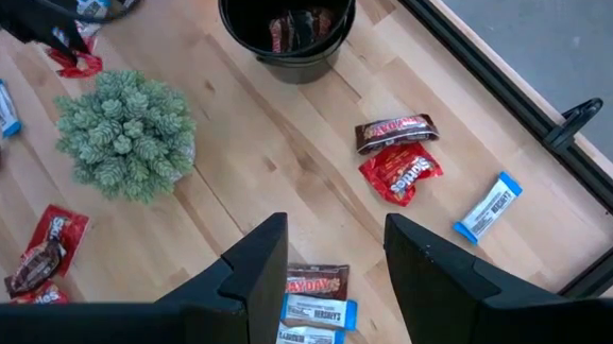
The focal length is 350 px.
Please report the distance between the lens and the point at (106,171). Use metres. 0.342
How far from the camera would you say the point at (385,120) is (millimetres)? 431
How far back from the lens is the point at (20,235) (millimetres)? 487
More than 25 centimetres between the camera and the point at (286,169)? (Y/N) Y
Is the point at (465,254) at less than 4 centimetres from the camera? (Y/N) N
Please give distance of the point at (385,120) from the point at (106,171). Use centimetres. 31.5
